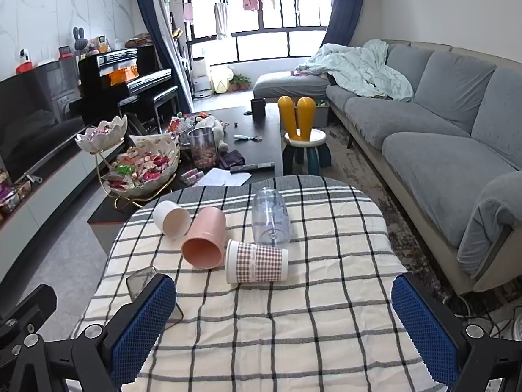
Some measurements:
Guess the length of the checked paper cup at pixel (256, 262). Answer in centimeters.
9.5 centimeters
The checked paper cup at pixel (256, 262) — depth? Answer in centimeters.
38.0 centimeters
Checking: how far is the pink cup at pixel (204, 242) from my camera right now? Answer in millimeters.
440 millimeters
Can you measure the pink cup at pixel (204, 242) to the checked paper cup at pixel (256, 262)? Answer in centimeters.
11.6 centimeters
